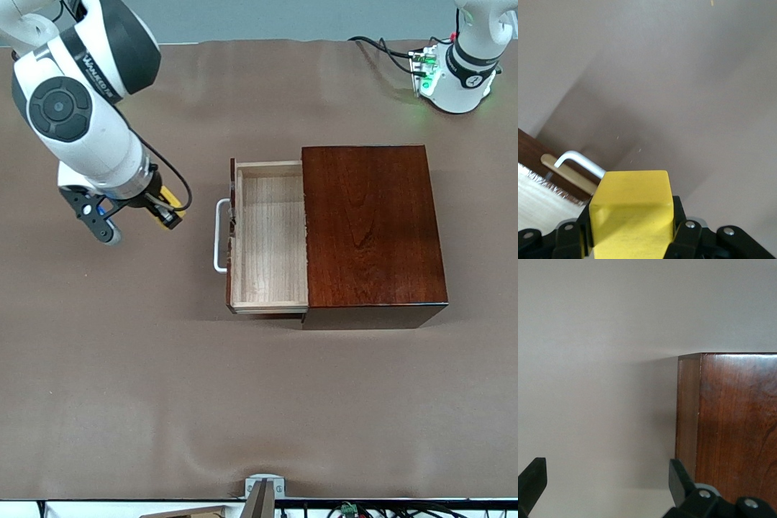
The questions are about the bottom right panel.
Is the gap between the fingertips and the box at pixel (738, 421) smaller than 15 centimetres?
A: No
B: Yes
A
